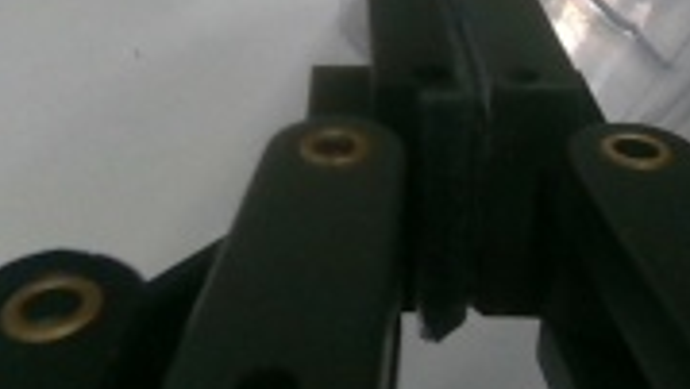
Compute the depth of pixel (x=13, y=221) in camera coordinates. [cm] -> 15 centimetres.
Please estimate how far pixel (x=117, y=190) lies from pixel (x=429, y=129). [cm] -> 8 centimetres.
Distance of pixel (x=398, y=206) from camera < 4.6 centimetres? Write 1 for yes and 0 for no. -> 0
